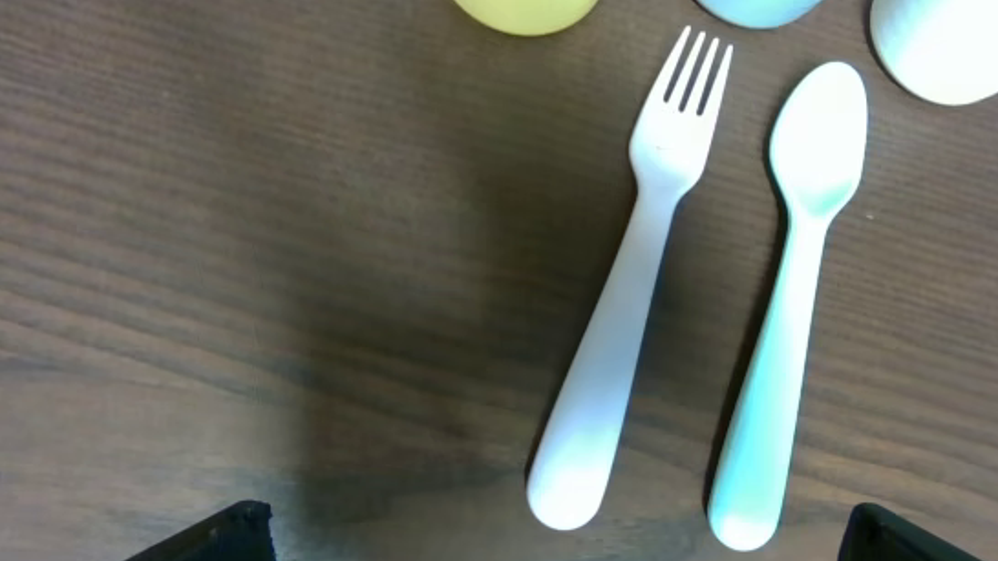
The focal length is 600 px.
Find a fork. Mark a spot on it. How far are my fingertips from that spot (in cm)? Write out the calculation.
Where the fingertips would meet: at (543, 536), depth: about 9.5 cm
Fork: at (677, 127), depth: about 19.3 cm
Forward = object depth - fingertip depth = 19.3 - 9.5 = 9.8 cm
Right of the fingertips: about 4.3 cm
Down from the fingertips: about -9.9 cm
Distance = sqrt(forward^2 + right^2 + down^2) = sqrt(9.8^2 + 4.3^2 + (-9.9)^2) = 14.6 cm
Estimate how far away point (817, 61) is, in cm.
21.0
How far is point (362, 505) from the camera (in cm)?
16.6
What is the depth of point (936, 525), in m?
0.192
